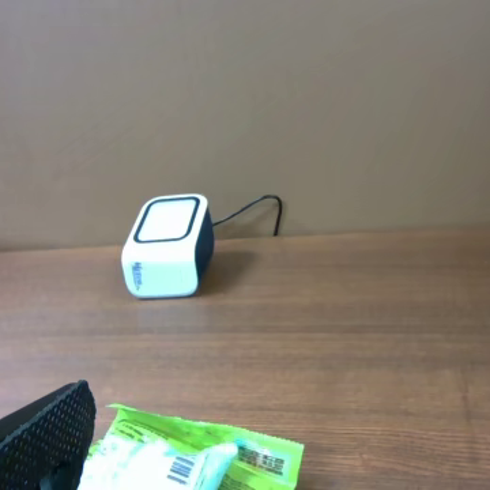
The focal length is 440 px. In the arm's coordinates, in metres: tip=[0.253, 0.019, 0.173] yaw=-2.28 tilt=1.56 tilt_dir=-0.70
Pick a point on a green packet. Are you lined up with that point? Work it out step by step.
Green packet: pixel (263, 470)
Spot straight below the gripper: below the image
Offset right in the image ≈ -0.043 m
Offset up in the image ≈ 0.110 m
Image right, in the arm's axes = (cos(yaw), sin(yaw)) = (cos(-2.28), sin(-2.28)) = (-0.651, -0.759)
Image up, in the arm's axes = (-sin(yaw), cos(yaw)) = (0.759, -0.651)
Move = offset right × image right + offset up × image up = -0.043 × (-0.651, -0.759) + 0.110 × (0.759, -0.651) = (0.111, -0.039) m
Target = tip + move = (0.253, 0.019) + (0.111, -0.039) = (0.364, -0.020) m
Length of the move = √(0.111² + (-0.039)²) = 0.118 m
Lined up (within 0.02 m)? 0.118 ≥ 0.02, so no
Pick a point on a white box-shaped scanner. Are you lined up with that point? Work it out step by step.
White box-shaped scanner: pixel (169, 244)
Spot straight below the gripper: below the image
Offset right in the image ≈ -0.174 m
Offset up in the image ≈ 0.382 m
Image right, in the arm's axes = (cos(yaw), sin(yaw)) = (cos(-2.28), sin(-2.28)) = (-0.651, -0.759)
Image up, in the arm's axes = (-sin(yaw), cos(yaw)) = (0.759, -0.651)
Move = offset right × image right + offset up × image up = -0.174 × (-0.651, -0.759) + 0.382 × (0.759, -0.651) = (0.403, -0.117) m
Target = tip + move = (0.253, 0.019) + (0.403, -0.117) = (0.656, -0.098) m
Length of the move = √(0.403² + (-0.117)²) = 0.420 m
Lined up (within 0.02 m)? 0.420 ≥ 0.02, so no
